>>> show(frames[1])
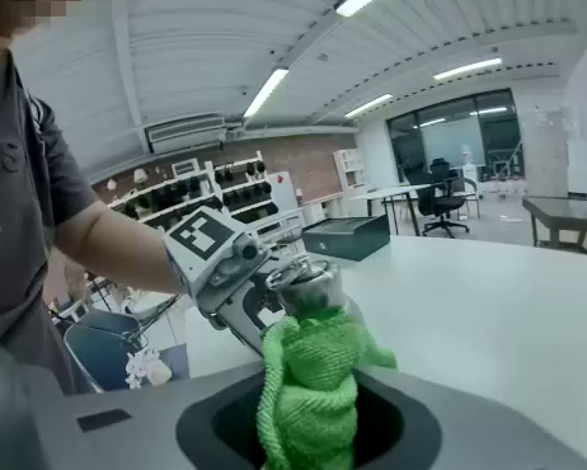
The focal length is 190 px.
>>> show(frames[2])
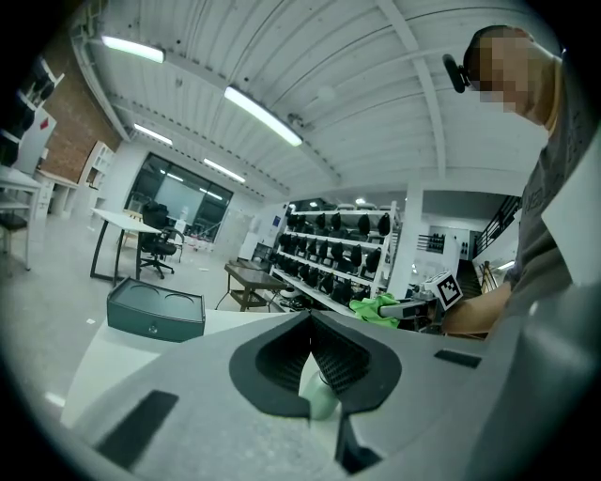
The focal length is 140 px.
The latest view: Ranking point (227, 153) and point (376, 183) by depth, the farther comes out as point (227, 153).
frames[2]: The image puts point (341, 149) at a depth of two hundred eleven centimetres.
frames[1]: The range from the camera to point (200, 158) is three hundred sixty-two centimetres.
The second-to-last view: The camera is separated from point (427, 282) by twenty-seven centimetres.
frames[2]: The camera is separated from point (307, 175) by three hundred twenty-three centimetres.
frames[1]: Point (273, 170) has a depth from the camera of four hundred forty-five centimetres.
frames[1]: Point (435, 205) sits two hundred seven centimetres from the camera.
